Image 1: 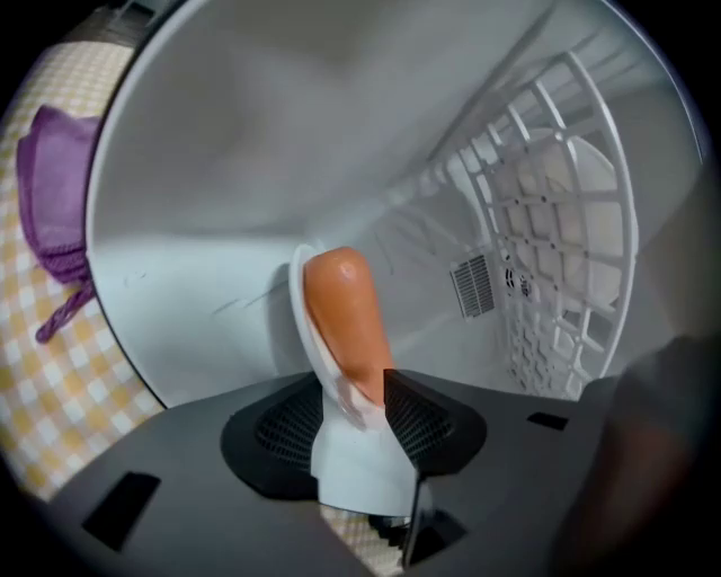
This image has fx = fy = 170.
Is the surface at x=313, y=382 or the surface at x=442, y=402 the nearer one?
surface at x=442, y=402
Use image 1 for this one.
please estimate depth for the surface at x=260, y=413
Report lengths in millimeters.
48
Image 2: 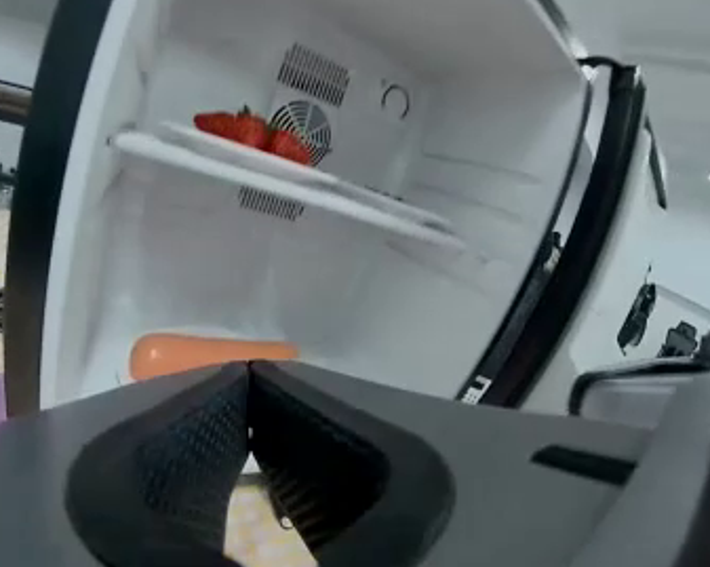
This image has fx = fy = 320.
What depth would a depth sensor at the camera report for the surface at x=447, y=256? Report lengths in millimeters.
370
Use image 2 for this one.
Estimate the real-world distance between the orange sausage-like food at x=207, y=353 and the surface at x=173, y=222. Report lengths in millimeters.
130
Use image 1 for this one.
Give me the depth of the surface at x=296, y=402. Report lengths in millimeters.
69
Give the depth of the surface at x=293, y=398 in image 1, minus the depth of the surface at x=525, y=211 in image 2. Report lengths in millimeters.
-240
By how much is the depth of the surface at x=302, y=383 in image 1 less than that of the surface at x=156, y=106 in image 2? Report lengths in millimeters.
122
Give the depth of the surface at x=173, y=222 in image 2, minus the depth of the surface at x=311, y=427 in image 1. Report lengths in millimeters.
186
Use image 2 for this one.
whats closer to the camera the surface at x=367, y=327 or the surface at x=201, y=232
surface at x=201, y=232
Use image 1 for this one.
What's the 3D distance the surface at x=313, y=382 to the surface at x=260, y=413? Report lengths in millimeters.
37
